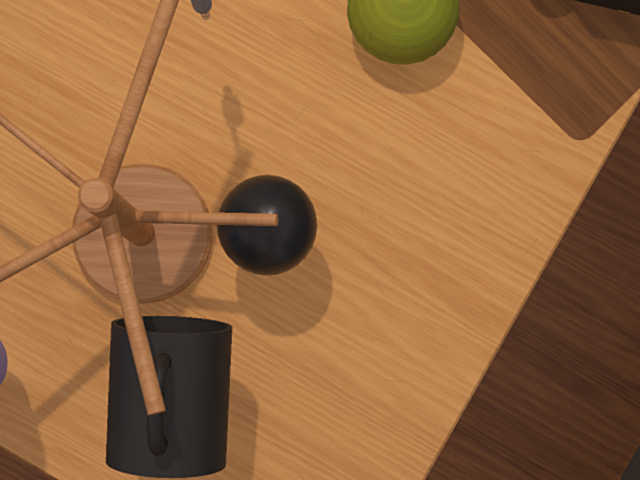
[request] Does the camera see the mug @ (184, 395) at a greater distance than point (106, 109)?
[reply] no
[request] How far back from the lens is the ball @ (269, 240)?
[reply] Close to 936 mm.
[request] distance from camera to point (36, 26)?
[reply] 1070 mm from the camera.
[request] What's the camera depth reading for point (107, 474)?
[reply] Its depth is about 1039 mm.
[request] Find the depth of point (366, 38).
[reply] Estimated at 1014 mm.
[request] How far off is point (214, 468) from whoever took this picture?
[reply] Approximately 914 mm.
